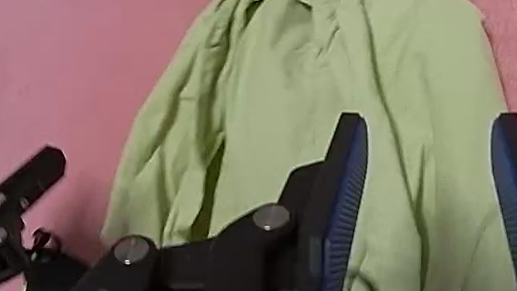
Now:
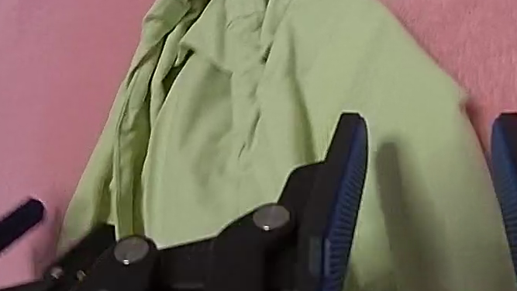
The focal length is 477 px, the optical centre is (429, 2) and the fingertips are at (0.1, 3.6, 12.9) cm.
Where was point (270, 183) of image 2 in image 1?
[343, 75]
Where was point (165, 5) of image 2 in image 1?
out of view
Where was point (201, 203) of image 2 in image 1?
[286, 90]
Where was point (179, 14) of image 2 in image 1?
out of view
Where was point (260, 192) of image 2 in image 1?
[334, 82]
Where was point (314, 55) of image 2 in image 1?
out of view
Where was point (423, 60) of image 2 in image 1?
out of view
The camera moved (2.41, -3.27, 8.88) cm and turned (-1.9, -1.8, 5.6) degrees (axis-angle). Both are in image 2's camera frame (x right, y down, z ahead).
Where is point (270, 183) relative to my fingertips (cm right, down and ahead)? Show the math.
In image 1: (343, 75)
Lens distortion: too large to triangulate
Depth ≈ 15.7 cm
Right of the camera ≈ -5.7 cm
Down from the camera ≈ 6.6 cm
From the fingertips = (right, down, depth) - fingertips = (-5.7, 6.6, 15.7) - (0.1, 3.6, 12.9) = (-5.8, 3.0, 2.8) cm
Would the fingertips close on that exact spot? no
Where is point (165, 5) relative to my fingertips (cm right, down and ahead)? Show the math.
In image 1: out of view, so can't triangulate
Depth ≈ 21.7 cm
Right of the camera ≈ -13.5 cm
Down from the camera ≈ 0.1 cm
From the fingertips = (right, down, depth) - fingertips = (-13.5, 0.1, 21.7) - (0.1, 3.6, 12.9) = (-13.6, -3.5, 8.8) cm
Would the fingertips close on that exact spot? no
